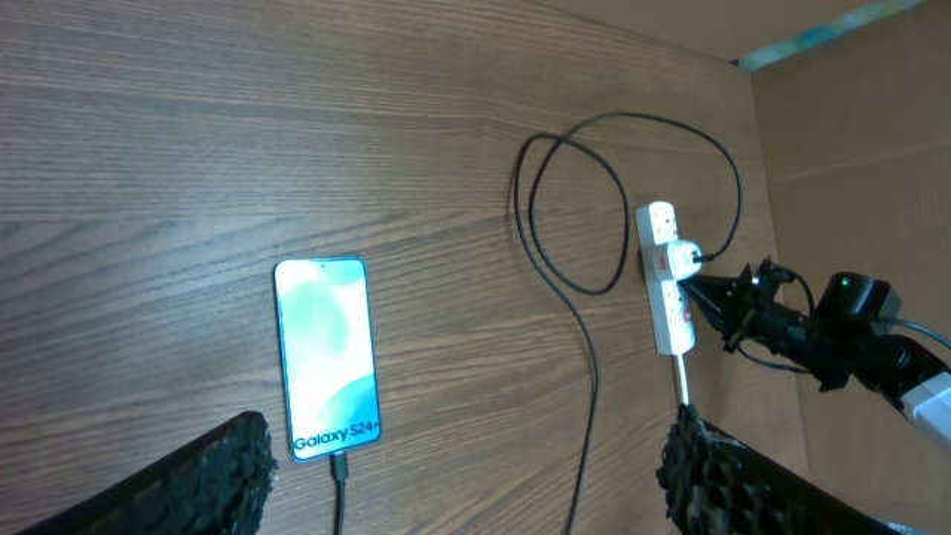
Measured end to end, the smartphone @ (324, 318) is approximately 6 inches.
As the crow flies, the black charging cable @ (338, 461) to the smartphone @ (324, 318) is 5 inches.
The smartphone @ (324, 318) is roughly 3 inches across.
